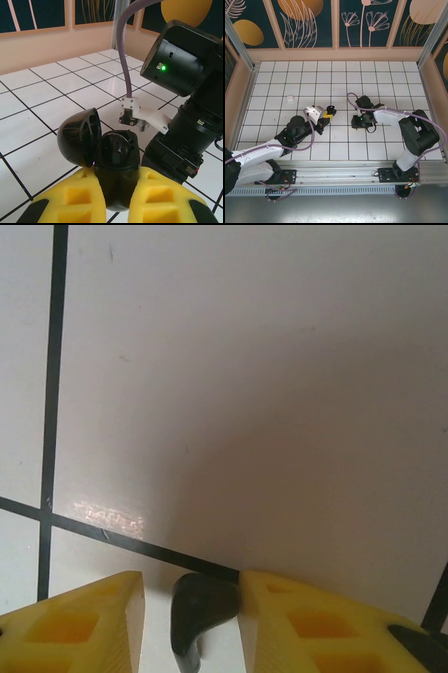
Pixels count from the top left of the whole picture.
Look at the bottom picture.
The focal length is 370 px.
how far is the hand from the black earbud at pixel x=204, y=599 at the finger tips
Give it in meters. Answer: approximately 0.007 m
